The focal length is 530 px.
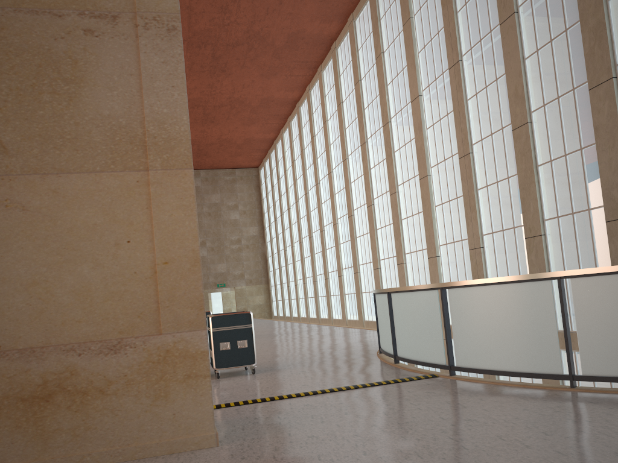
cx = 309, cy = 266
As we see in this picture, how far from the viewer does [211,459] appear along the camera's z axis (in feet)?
20.1

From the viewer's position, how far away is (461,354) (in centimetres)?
970

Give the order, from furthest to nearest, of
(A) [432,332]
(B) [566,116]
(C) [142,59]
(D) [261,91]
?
(D) [261,91] → (B) [566,116] → (A) [432,332] → (C) [142,59]

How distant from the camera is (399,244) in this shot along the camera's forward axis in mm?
26185

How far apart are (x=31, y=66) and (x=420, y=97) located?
1909 centimetres

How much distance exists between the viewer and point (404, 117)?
2485cm

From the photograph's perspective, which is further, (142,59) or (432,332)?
(432,332)

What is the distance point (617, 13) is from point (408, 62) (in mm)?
11434

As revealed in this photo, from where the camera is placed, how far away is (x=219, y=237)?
60.7 m

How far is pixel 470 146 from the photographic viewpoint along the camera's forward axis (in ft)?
64.4

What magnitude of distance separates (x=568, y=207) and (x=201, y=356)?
12.6m

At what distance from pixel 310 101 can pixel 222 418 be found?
34.3m

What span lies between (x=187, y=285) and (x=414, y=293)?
567 cm

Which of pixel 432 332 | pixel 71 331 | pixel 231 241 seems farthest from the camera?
pixel 231 241

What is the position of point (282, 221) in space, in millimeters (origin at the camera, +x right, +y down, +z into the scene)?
(-2613, -4376, 51970)

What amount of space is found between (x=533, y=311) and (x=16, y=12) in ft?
27.1

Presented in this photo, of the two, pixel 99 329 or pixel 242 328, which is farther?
pixel 242 328

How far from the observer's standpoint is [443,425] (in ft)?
21.6

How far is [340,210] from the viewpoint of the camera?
115 ft

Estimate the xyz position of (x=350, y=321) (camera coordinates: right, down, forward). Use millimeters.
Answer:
(2670, 3566, 34495)

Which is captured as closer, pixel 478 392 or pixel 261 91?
pixel 478 392

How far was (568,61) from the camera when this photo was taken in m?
14.8

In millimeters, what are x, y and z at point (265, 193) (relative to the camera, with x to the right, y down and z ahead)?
(-4933, -8201, 60213)
